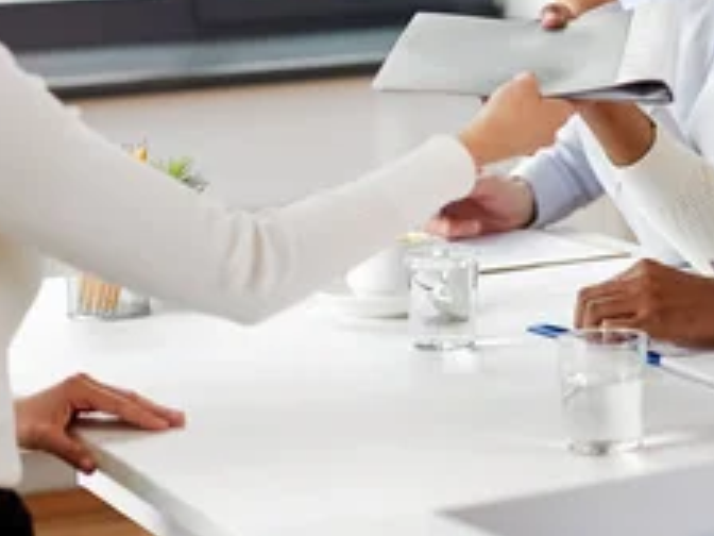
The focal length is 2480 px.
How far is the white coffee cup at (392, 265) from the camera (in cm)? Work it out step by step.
Edges: (349, 292), (440, 239)
Real size across the line of sight ≈ 10.3 cm
Apparent size = √((440 - 349)² + (292 - 239)²) = 105 px
Distance from the camera = focal length × real size / apparent size = 2480 × 10.3 / 105 = 243.3 cm
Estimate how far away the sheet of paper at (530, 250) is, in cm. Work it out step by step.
Edges: (449, 244), (631, 253)
Real size across the line of sight ≈ 20.8 cm
Apparent size = √((631 - 449)² + (253 - 244)²) = 182 px
Distance from the camera = focal length × real size / apparent size = 2480 × 20.8 / 182 = 283.4 cm
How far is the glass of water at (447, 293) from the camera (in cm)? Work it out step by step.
Edges: (444, 250), (444, 350)
Real size across the line of sight ≈ 9.3 cm
Apparent size = 350 - 250 = 100 px
Distance from the camera = focal length × real size / apparent size = 2480 × 9.3 / 100 = 230.6 cm
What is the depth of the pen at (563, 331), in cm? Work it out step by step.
Edges: (530, 325), (663, 359)
Real size across the line of sight ≈ 13.0 cm
Apparent size = √((663 - 530)² + (359 - 325)²) = 137 px
Distance from the camera = focal length × real size / apparent size = 2480 × 13.0 / 137 = 235.3 cm
